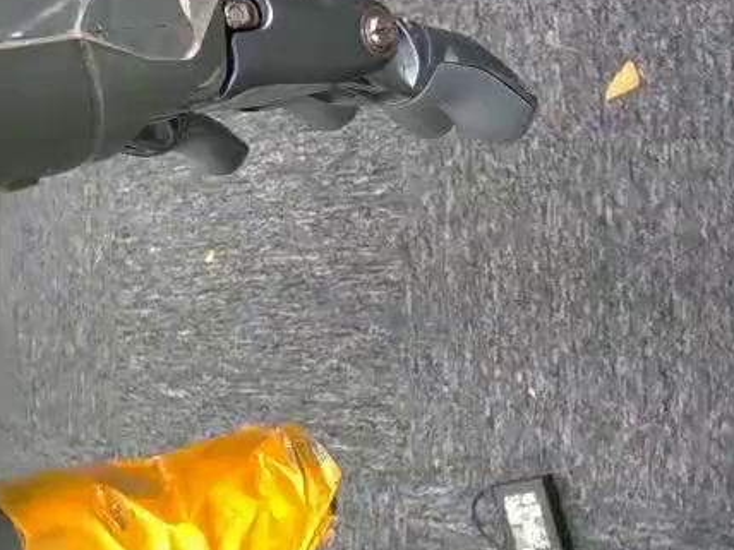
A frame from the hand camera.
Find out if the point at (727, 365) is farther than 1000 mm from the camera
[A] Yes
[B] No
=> B
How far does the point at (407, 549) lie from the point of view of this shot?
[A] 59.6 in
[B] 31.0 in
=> B
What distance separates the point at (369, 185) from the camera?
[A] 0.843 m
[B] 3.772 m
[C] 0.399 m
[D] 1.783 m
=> A
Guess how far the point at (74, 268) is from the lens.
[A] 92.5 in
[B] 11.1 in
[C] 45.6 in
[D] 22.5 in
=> C
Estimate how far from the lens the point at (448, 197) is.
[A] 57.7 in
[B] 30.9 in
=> B
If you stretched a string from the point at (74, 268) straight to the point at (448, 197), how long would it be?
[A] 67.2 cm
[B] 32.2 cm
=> A
